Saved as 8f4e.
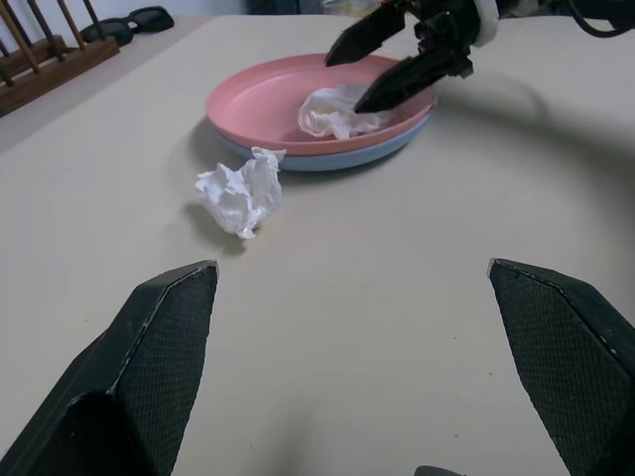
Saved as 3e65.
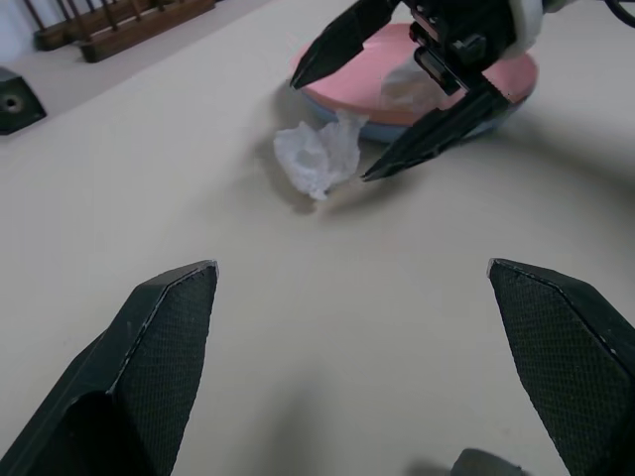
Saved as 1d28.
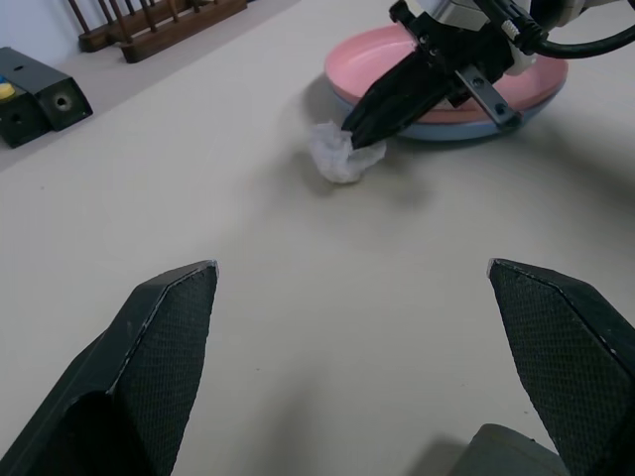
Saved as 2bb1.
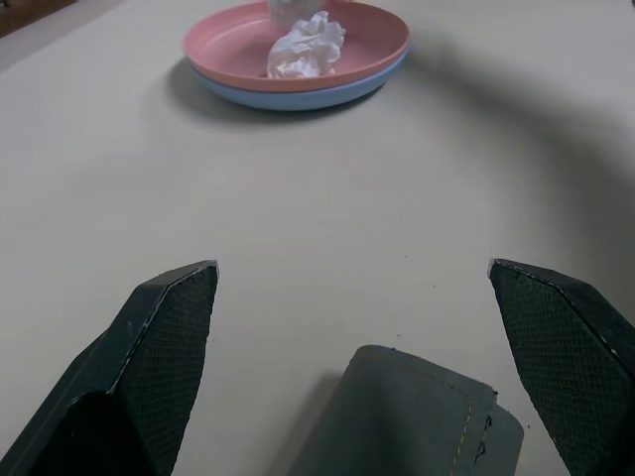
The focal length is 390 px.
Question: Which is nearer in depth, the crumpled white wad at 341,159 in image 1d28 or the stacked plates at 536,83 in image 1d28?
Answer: the crumpled white wad

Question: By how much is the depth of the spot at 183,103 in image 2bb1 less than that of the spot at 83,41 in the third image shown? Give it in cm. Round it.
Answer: 23 centimeters

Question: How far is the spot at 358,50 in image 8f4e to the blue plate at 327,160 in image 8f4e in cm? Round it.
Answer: about 13 centimeters

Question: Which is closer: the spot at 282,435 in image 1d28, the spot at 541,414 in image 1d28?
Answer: the spot at 541,414 in image 1d28

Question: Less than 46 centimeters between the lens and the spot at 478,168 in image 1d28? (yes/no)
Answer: yes

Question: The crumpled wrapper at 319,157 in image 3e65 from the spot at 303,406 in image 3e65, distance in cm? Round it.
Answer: about 16 centimeters

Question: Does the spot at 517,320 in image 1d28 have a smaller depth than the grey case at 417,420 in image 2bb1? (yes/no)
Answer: yes

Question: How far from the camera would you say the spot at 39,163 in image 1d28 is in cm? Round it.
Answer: about 35 centimeters

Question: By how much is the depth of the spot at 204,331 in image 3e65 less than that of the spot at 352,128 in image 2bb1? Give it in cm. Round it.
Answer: 20 centimeters

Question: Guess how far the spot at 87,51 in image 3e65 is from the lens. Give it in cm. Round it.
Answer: about 48 centimeters

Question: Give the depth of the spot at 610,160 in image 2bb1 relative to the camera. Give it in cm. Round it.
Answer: about 25 centimeters

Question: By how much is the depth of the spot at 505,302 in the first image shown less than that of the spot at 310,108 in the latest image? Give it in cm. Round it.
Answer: 21 centimeters

